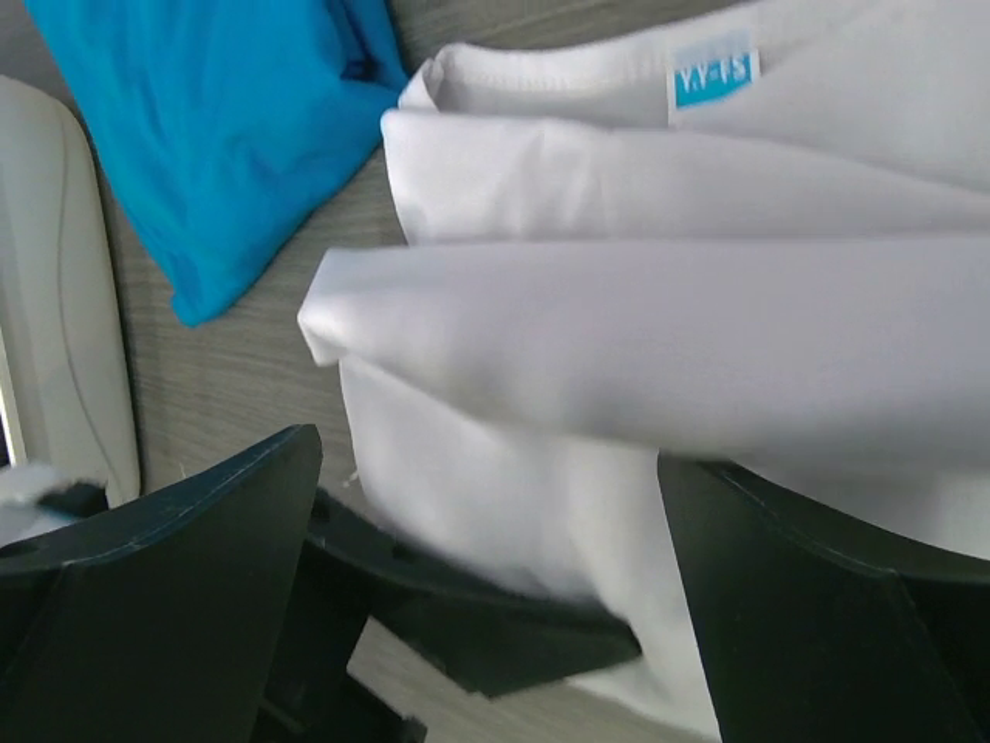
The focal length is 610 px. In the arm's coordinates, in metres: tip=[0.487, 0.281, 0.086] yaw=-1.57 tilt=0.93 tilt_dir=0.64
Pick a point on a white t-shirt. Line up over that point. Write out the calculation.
White t-shirt: pixel (730, 277)
Spot straight below the gripper: (579, 410)
Offset right in the picture ~ 0.046 m
Offset up in the picture ~ 0.041 m
Picture right, in the arm's axes = (cos(yaw), sin(yaw)) = (cos(-1.57), sin(-1.57)) = (0.001, -1.000)
Picture up, in the arm's axes = (-sin(yaw), cos(yaw)) = (1.000, 0.001)
Move = offset right * picture right + offset up * picture up = 0.046 * (0.001, -1.000) + 0.041 * (1.000, 0.001) = (0.041, -0.046) m
New position = tip + move = (0.487, 0.281) + (0.041, -0.046) = (0.528, 0.235) m
Length of the move = sqrt(0.041**2 + (-0.046)**2) = 0.062 m
Lined up before moving (within 0.02 m)? 0.062 >= 0.02, so no
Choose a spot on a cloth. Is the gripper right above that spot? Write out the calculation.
Cloth: pixel (232, 115)
Spot straight below the gripper: (579, 410)
Offset right in the picture ~ -0.144 m
Offset up in the picture ~ 0.100 m
Picture right, in the arm's axes = (cos(yaw), sin(yaw)) = (cos(-1.57), sin(-1.57)) = (0.001, -1.000)
Picture up, in the arm's axes = (-sin(yaw), cos(yaw)) = (1.000, 0.001)
Move = offset right * picture right + offset up * picture up = -0.144 * (0.001, -1.000) + 0.100 * (1.000, 0.001) = (0.100, 0.144) m
New position = tip + move = (0.487, 0.281) + (0.100, 0.144) = (0.587, 0.425) m
Length of the move = sqrt(0.100**2 + 0.144**2) = 0.175 m
Lined up (within 0.02 m)? 0.175 >= 0.02, so no
